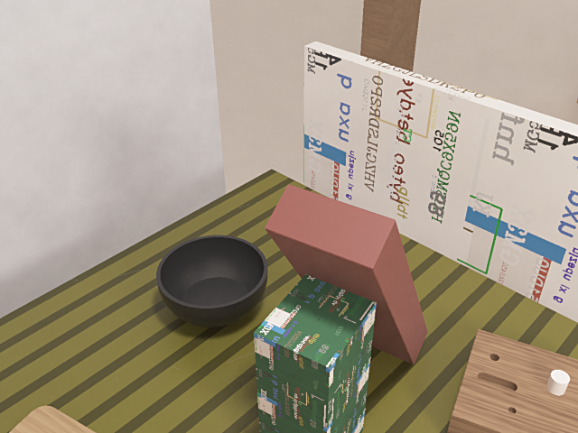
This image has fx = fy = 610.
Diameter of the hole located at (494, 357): 0.3 in
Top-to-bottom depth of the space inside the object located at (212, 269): 1.4 in
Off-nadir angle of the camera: 54 degrees
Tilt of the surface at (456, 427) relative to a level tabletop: 90 degrees
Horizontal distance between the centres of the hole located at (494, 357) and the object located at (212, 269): 9.2 in
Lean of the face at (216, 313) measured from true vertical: 3 degrees
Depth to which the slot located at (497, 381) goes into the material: 0.3 in
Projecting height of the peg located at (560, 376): 0.5 in
